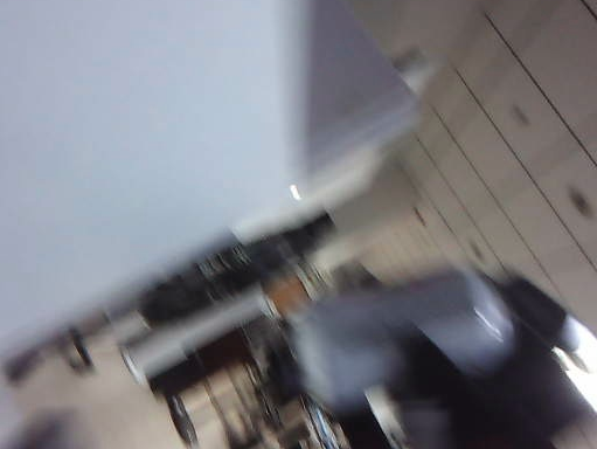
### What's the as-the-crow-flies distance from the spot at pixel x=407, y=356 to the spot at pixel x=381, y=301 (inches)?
About 1.3 in.

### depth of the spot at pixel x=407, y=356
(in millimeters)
About 283 mm.

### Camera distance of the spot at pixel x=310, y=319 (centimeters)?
About 28.8 cm.

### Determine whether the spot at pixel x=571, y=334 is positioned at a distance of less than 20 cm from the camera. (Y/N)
N.

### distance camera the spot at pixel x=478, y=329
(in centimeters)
About 28.8 cm.

